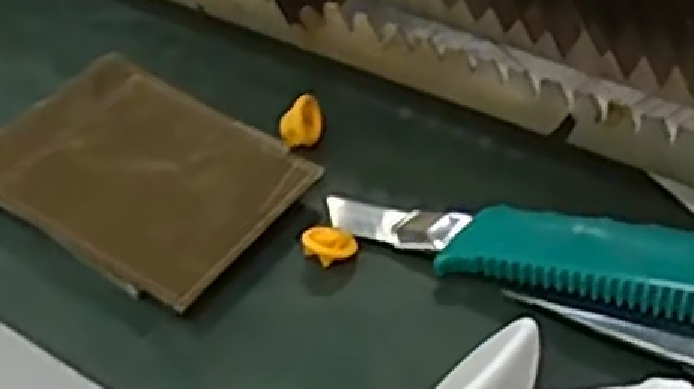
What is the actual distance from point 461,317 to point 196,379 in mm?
95

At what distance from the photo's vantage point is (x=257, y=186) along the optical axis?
0.424 meters

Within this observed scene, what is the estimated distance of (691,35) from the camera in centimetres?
38.1

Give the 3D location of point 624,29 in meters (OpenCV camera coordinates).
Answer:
(0.104, -0.063, 0.399)

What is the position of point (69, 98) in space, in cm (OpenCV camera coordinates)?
(-11.2, -3.9, 46.4)

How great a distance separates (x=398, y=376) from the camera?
1.249 feet

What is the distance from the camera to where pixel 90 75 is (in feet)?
1.544

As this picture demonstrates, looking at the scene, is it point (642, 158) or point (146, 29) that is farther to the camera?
point (146, 29)

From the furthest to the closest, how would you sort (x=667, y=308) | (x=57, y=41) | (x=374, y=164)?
1. (x=57, y=41)
2. (x=374, y=164)
3. (x=667, y=308)

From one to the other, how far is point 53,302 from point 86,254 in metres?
0.021

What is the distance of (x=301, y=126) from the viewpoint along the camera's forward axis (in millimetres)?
445

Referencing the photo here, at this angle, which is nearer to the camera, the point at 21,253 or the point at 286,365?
the point at 286,365

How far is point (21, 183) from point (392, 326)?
15.3 cm

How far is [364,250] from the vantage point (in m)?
0.418

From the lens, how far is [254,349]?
1.294ft

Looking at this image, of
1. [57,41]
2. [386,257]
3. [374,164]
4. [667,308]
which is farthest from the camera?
[57,41]

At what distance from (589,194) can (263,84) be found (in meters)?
0.152

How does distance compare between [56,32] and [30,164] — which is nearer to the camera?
[30,164]

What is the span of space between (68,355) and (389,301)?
0.113 metres

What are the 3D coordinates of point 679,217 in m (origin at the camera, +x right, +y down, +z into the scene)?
(0.133, 0.009, 0.420)

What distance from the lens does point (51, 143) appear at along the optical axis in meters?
0.449

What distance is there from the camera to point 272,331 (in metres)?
0.400

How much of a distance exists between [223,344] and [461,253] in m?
0.091
